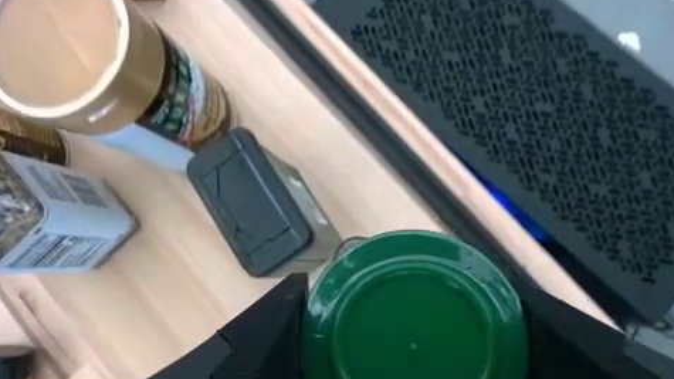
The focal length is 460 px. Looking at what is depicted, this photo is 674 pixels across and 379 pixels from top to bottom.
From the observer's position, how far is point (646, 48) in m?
1.103

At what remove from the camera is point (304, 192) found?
0.234m

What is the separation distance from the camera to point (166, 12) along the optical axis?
295 millimetres

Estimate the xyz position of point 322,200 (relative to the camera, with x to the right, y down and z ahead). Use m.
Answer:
(-0.008, 0.007, 0.262)

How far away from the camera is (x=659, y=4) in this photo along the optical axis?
3.654 ft

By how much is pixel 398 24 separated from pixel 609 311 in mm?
448

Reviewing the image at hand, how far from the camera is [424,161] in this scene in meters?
0.392

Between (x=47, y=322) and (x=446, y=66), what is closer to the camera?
(x=47, y=322)

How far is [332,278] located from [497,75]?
0.561m

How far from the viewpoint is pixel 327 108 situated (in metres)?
0.271

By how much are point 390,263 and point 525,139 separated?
0.536 meters

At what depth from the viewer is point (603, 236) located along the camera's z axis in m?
0.533

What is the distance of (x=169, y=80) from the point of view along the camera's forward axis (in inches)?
7.74

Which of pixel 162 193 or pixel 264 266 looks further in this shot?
pixel 162 193

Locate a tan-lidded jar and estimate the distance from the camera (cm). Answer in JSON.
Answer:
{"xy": [57, 41], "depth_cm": 17.4}

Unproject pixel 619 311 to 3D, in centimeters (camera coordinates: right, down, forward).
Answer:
(33.8, 14.6, 52.2)

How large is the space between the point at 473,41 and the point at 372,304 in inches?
22.77

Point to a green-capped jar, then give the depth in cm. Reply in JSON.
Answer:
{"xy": [415, 342], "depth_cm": 8.4}

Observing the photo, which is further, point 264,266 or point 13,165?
point 13,165
